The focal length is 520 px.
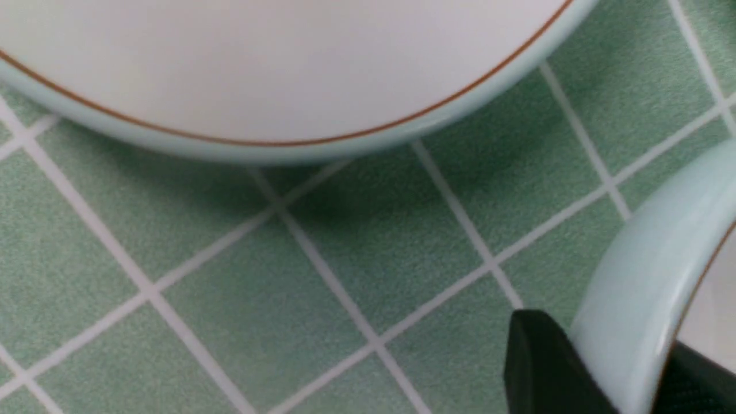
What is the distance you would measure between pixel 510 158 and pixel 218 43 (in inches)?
3.02

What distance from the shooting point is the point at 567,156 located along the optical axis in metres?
0.14

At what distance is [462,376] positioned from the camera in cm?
14.7

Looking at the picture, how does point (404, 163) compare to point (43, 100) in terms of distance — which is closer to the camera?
point (43, 100)

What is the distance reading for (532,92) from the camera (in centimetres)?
13.5

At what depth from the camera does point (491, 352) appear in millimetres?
147

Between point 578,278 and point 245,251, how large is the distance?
9.1 cm

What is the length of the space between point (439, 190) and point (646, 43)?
0.07 m

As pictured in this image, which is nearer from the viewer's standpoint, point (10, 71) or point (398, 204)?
point (10, 71)

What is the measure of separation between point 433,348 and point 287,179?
61 millimetres

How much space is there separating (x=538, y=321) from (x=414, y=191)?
0.05 metres

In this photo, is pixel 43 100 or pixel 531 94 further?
pixel 531 94

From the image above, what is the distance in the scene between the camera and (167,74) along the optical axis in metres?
0.11

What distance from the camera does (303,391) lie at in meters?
0.14

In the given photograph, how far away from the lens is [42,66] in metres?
0.10

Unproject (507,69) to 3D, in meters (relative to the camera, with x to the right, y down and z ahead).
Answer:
(0.028, -0.032, 0.112)

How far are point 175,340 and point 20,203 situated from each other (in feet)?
0.16

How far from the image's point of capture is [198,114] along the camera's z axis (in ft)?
0.36

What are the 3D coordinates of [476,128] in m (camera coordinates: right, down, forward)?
(0.025, -0.023, 0.135)

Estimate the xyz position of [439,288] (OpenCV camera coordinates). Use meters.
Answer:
(0.017, 0.020, 0.142)

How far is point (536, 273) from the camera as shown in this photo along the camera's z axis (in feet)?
0.47
